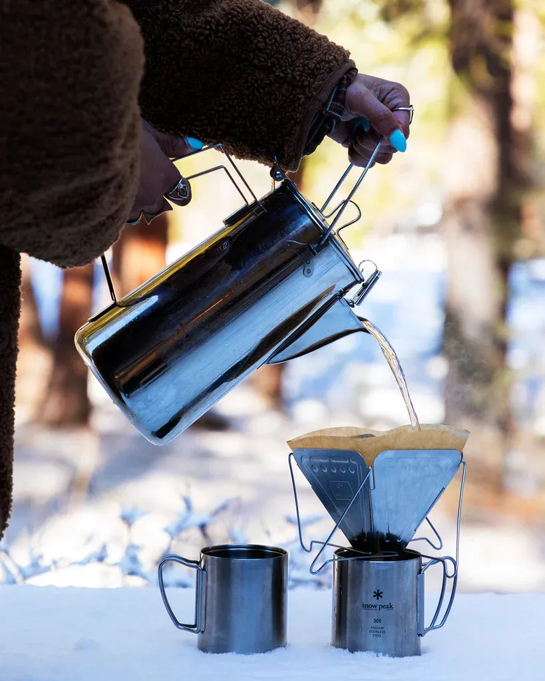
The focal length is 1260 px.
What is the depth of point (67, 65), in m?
0.824
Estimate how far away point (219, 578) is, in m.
1.039
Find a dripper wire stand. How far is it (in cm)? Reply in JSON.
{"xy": [391, 553], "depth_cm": 106.2}
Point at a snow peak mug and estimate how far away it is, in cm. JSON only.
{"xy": [236, 597], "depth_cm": 103.5}
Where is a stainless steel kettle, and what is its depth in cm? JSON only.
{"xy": [228, 308], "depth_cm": 101.4}
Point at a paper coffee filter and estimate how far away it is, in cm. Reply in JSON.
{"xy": [382, 440], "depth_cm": 103.3}
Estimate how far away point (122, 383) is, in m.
0.992
